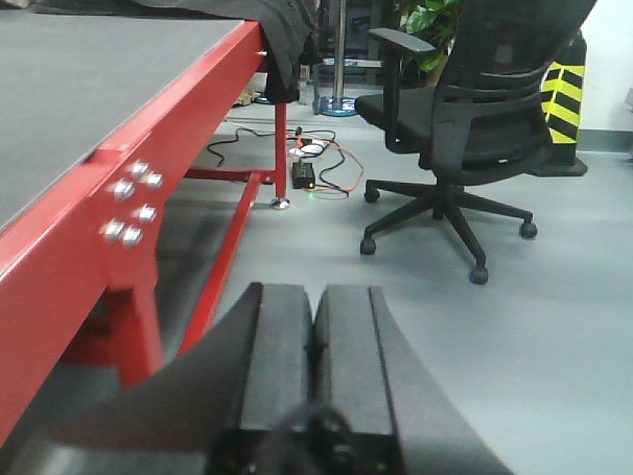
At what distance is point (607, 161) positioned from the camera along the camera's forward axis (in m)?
2.48

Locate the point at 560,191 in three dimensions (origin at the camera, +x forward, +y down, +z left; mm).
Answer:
(2210, -194, -1019)

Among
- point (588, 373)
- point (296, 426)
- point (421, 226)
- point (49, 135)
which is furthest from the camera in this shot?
point (421, 226)

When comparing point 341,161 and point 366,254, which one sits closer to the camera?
point 366,254

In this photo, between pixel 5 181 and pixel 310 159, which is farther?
pixel 310 159

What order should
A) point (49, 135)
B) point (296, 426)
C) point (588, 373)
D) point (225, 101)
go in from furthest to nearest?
point (588, 373)
point (225, 101)
point (49, 135)
point (296, 426)

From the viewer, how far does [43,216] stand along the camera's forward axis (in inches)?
14.87

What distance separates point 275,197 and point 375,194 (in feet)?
1.32

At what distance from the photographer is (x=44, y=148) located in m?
0.49

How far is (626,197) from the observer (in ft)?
7.06

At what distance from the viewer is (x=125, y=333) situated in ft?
1.88

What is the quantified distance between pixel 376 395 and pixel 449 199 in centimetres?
174.5

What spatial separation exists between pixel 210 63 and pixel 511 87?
96.2 centimetres

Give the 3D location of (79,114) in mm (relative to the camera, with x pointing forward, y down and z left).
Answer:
(585, -141, 271)

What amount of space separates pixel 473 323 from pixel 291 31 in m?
0.93

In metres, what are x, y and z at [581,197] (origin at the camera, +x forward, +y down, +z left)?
(2.151, -0.163, -1.074)

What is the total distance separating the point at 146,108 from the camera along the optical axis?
0.62 meters

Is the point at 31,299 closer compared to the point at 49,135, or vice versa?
the point at 31,299

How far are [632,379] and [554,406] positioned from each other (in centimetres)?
23.9

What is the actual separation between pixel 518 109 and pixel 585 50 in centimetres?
95.6

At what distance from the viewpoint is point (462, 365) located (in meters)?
1.33

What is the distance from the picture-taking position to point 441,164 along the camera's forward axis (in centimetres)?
144.0

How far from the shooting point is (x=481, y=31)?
1323 mm
